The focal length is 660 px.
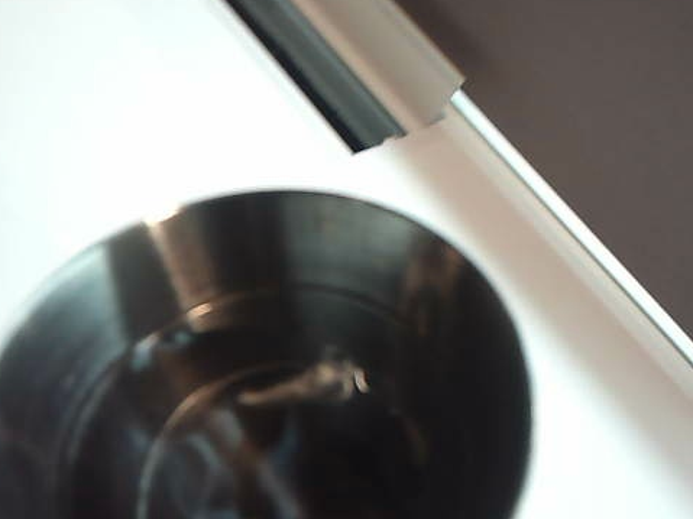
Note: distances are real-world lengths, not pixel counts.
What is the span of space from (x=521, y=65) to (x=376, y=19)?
12.8cm

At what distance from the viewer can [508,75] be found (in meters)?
0.510

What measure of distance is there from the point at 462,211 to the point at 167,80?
23.7 centimetres

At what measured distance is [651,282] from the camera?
0.497 meters

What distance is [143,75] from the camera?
456mm

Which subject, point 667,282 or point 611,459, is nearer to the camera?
point 611,459

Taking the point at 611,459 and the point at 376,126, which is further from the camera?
the point at 376,126

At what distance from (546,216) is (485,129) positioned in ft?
0.311

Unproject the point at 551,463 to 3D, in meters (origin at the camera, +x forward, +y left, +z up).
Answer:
(0.411, -0.129, -0.128)

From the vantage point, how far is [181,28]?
0.498m

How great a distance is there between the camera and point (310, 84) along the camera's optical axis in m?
0.522

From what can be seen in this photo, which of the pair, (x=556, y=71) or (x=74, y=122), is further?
(x=556, y=71)

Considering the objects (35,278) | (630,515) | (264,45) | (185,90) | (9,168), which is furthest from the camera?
(264,45)

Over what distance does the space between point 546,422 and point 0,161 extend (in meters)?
0.364

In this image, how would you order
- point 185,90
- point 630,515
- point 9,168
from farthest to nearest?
point 185,90
point 630,515
point 9,168

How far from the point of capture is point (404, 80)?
21.43 inches

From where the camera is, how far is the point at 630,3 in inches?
16.52

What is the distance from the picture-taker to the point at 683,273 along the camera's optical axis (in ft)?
1.552

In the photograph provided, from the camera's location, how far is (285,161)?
0.464m

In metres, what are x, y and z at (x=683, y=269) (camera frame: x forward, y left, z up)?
(0.472, -0.247, -0.007)

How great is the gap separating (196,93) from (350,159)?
0.391ft

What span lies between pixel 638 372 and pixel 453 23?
30.8 cm

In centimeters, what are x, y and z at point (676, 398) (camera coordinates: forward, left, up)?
(48.7, -24.7, -10.4)
